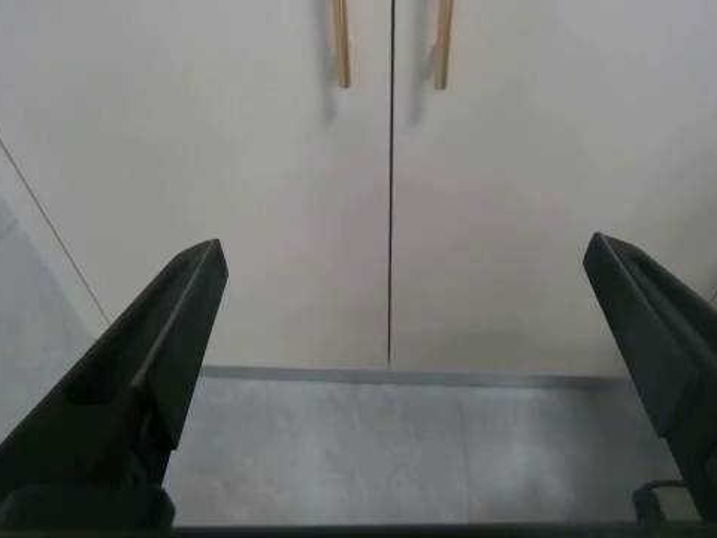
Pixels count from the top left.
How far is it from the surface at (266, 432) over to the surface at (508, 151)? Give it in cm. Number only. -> 61.3
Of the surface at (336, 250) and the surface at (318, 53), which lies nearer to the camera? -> surface at (318, 53)
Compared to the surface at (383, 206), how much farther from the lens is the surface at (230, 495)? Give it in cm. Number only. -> 21.8
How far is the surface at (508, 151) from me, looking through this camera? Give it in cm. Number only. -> 47.9
